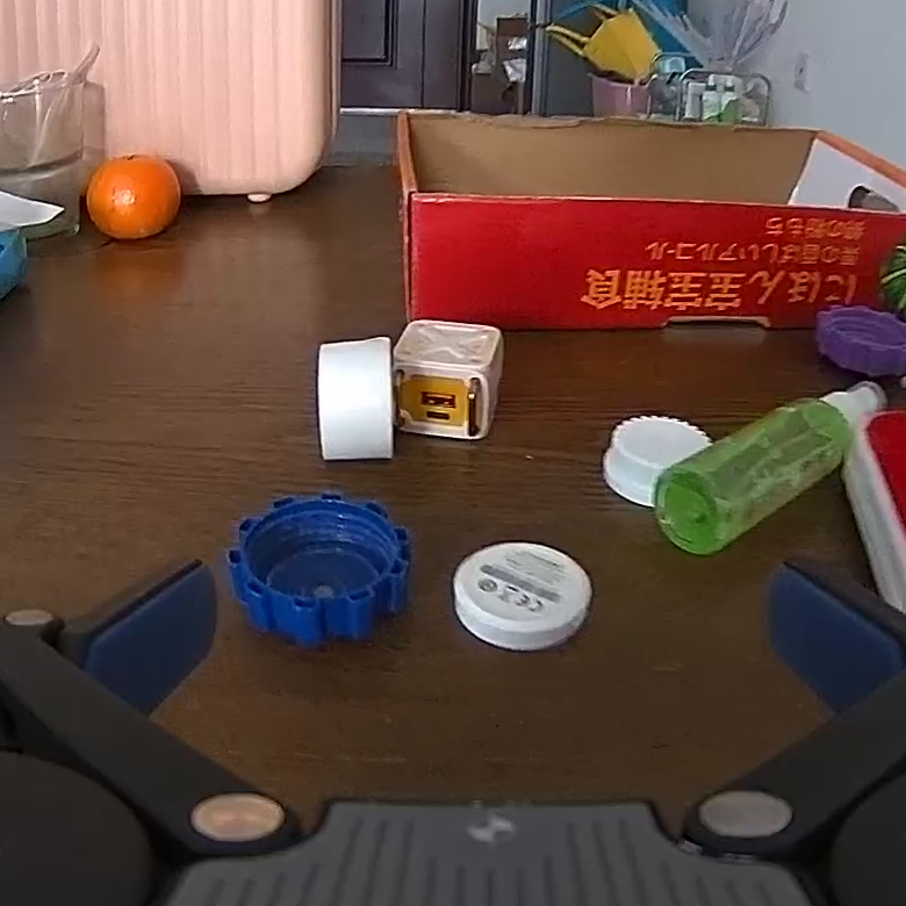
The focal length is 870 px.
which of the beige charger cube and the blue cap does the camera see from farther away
the beige charger cube
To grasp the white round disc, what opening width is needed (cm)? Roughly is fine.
approx. 4 cm
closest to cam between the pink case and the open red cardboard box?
the open red cardboard box
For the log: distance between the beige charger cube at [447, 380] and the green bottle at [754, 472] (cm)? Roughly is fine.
approx. 12 cm
